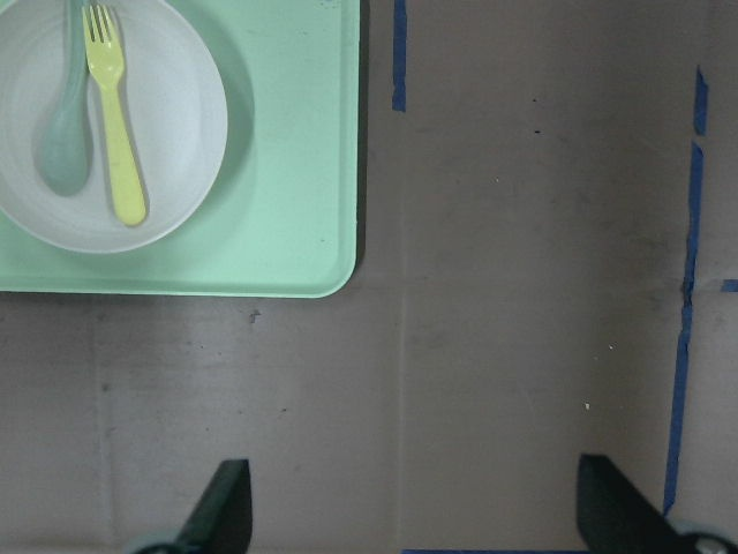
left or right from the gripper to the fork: left
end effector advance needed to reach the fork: 10.3 inches
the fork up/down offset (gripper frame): 7.5 inches up
